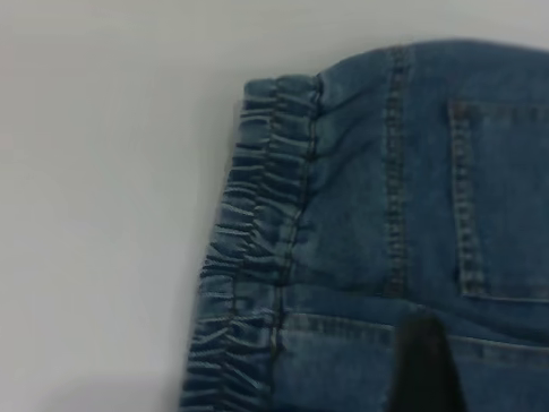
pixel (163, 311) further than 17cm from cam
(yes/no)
Yes.
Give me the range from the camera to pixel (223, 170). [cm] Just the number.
38.9
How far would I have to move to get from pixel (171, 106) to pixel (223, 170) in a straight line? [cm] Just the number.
4.8
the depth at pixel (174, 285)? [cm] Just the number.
36.4
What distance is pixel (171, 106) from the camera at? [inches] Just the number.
15.6
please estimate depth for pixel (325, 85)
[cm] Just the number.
38.2
